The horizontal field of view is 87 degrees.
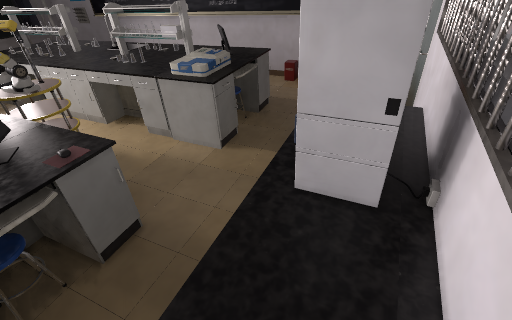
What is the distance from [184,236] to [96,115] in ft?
9.191

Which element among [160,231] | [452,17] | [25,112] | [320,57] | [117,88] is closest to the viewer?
[320,57]

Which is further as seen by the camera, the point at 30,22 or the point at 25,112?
the point at 30,22

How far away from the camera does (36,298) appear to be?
1.790 m

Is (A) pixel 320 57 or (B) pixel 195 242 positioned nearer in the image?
(A) pixel 320 57

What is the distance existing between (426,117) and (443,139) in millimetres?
626

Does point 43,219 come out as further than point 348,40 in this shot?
Yes

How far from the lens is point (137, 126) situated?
152.29 inches

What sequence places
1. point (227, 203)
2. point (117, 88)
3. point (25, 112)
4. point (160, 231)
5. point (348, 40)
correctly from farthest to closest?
point (117, 88) → point (25, 112) → point (227, 203) → point (160, 231) → point (348, 40)

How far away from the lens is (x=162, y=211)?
240.5 cm

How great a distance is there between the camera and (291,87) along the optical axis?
15.906 ft

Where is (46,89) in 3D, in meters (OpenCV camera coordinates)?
(-1.998, -0.672, 2.585)

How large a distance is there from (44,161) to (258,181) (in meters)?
1.325

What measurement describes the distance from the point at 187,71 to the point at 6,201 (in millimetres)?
1993

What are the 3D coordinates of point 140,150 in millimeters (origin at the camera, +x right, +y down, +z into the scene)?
(-1409, -116, 3307)

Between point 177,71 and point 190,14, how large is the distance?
3278 millimetres

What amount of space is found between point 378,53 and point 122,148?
3252 mm

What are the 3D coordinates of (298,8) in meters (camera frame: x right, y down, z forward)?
(0.725, -2.584, 4.623)

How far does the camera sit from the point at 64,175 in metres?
1.582

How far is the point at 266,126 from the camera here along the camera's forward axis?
143.66 inches

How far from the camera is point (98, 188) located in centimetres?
180.3

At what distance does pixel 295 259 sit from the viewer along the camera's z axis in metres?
0.987

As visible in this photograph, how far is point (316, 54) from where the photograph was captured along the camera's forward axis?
36.60 inches
